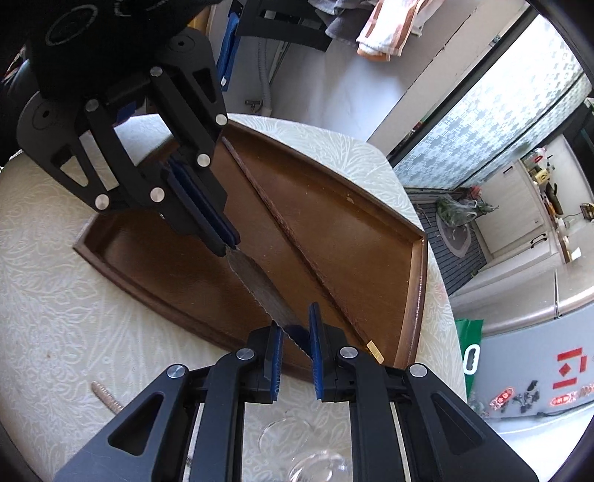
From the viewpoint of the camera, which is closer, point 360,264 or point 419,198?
point 360,264

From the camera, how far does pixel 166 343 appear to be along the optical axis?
0.127 m

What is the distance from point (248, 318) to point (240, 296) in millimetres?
16

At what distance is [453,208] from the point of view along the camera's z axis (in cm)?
120.4

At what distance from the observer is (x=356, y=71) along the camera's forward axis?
487 mm

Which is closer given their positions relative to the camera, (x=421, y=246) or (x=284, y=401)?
(x=284, y=401)

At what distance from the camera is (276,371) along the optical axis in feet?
0.244

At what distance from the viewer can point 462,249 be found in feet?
4.236

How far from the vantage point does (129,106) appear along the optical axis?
0.077 metres

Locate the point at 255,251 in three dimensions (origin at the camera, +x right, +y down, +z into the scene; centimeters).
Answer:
(-3.0, 0.1, 16.7)

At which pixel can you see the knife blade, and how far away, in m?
[256,281], 0.118 m

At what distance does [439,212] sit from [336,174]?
1444mm

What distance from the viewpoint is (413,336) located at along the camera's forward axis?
168 millimetres

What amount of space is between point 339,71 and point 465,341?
0.941m

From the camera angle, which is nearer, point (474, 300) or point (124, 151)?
point (124, 151)

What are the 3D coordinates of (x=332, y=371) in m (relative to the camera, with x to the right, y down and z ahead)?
(0.013, 0.044, 0.073)

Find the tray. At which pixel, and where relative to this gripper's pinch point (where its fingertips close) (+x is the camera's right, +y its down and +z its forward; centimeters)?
(371, 237), offset (7.1, -4.9, 8.2)

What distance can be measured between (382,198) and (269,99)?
971 mm

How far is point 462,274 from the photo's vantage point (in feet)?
3.885
